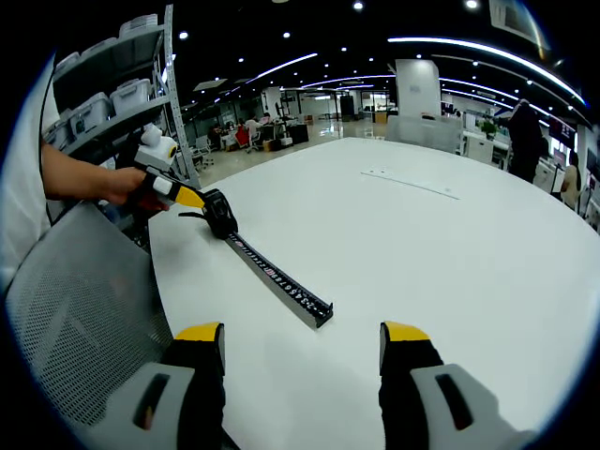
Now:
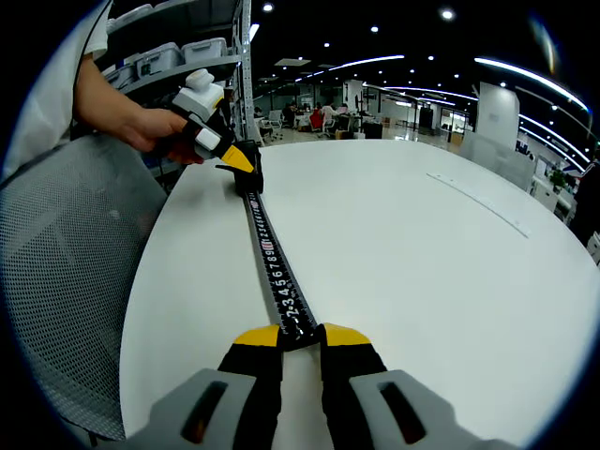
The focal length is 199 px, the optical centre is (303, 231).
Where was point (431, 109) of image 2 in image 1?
[351, 95]
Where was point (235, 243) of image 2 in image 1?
[241, 278]
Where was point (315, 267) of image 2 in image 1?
[307, 276]
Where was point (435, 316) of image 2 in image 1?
[396, 279]
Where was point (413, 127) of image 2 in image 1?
[337, 118]
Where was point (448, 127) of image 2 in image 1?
[370, 108]
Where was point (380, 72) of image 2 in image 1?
[295, 74]
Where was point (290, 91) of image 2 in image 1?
[211, 113]
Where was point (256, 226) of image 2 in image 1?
[253, 261]
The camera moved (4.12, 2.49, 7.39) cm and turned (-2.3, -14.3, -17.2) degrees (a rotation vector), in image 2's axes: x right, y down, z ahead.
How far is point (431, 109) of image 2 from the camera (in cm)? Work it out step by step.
Same point in image 1: (351, 95)
Lens distortion: too large to triangulate
Estimated depth ≈ 446.8 cm
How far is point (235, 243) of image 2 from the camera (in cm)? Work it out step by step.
Same point in image 1: (241, 278)
Lens distortion: small
Without the rotation = (241, 278) rotated by (2.3, 14.3, 17.2) degrees = (283, 256)
Disparity in x = 283 - 235 = 48 px
Pixels from centre = 283 - 303 = -20 px
Depth = (focal length × move right - pixels from centre × move ahead) / disparity = (199 × 4.12 - (-20) × 7.39) / 48 = (819.88 - (-147.8)) / 48 = 967.68 / 48 = 20.2 cm
